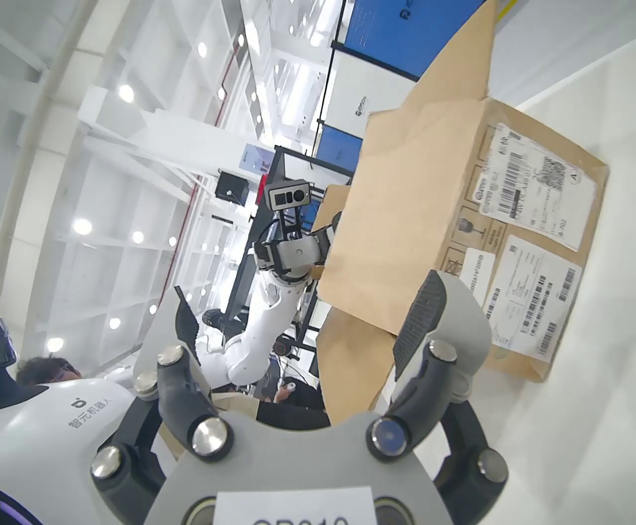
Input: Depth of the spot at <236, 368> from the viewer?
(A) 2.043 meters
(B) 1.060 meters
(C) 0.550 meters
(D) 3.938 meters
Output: C
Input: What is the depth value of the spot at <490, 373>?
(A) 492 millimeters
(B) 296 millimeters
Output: B
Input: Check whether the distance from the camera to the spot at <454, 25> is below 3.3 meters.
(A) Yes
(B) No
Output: A
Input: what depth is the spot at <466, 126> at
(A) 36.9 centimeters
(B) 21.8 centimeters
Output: B
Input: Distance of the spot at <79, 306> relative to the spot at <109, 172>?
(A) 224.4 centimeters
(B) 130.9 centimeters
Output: A
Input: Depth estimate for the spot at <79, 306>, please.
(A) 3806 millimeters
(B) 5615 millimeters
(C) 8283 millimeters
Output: A
